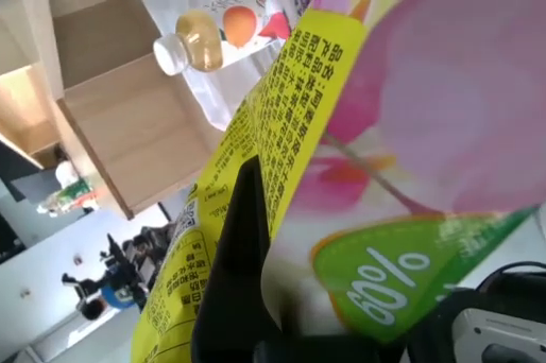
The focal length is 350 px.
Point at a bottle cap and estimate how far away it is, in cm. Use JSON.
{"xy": [171, 53], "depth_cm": 36.1}
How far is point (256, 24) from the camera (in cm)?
38.3
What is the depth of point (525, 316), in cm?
35.6
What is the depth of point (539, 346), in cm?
33.0
